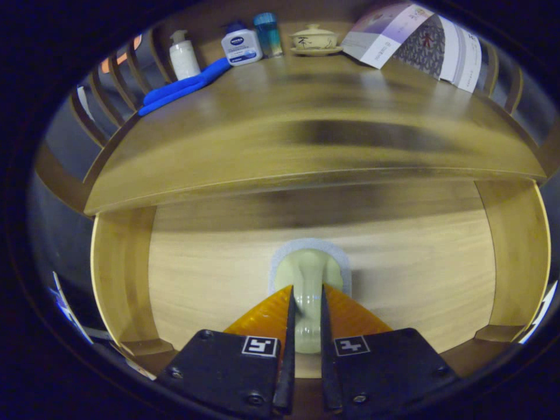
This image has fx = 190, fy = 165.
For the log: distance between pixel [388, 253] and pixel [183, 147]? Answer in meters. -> 0.216 meters.
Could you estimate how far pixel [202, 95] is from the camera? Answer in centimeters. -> 16.4 centimeters.
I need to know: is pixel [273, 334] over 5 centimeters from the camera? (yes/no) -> Yes.
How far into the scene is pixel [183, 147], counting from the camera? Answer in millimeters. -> 117 millimeters.
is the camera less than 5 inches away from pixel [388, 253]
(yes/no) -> No.
